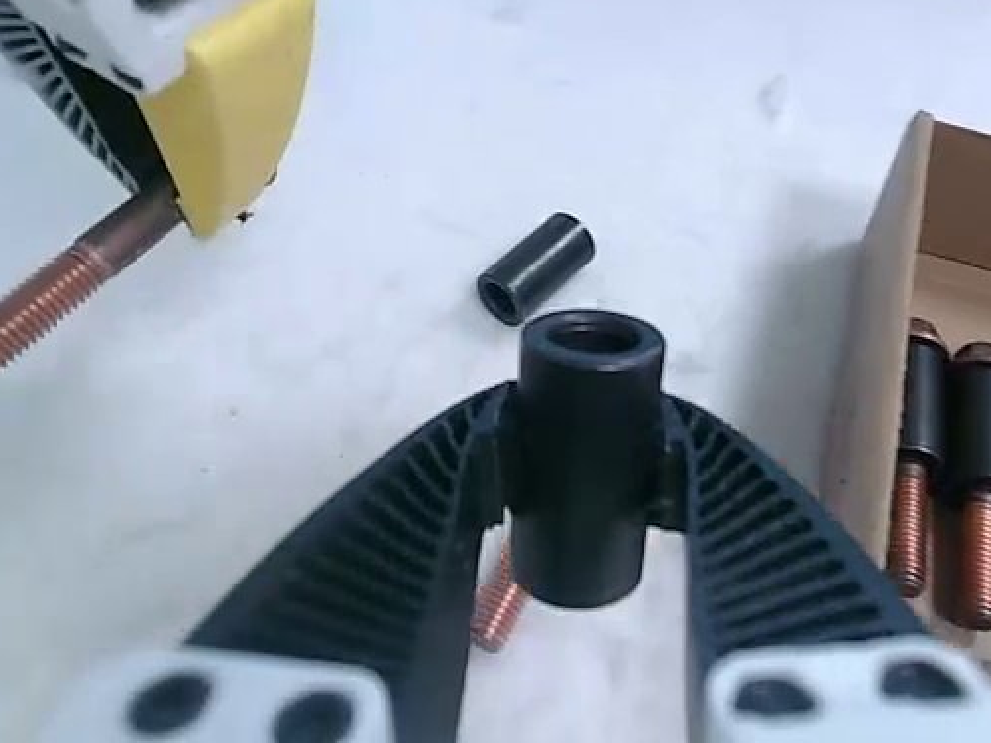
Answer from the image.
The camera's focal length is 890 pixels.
Q1. How far should the jaws open to grab the black cylindrical metal sleeve at pixel (550, 256) (m)?
A1. Approximately 0.017 m

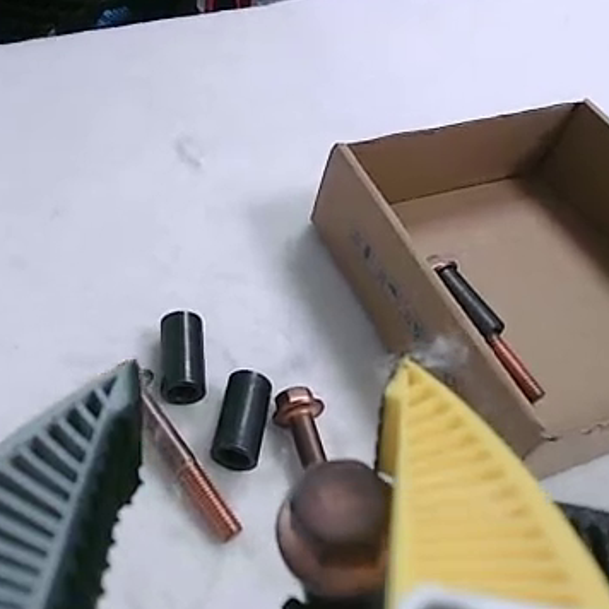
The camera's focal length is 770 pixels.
Q2. How far should the jaws open to grab the short black cylinder at pixel (240, 428) (m)?
A2. Approximately 0.018 m

